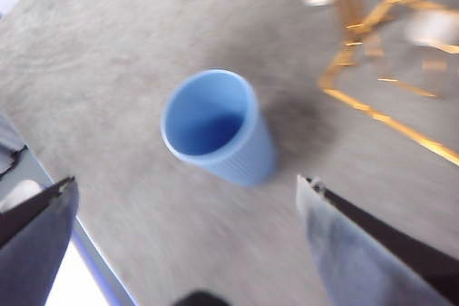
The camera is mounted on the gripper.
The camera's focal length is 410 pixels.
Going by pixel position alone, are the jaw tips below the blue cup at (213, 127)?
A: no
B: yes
B
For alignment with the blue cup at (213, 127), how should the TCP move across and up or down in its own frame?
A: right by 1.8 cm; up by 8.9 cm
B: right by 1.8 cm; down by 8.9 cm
B
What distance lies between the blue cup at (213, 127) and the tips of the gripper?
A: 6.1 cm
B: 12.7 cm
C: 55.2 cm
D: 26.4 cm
D
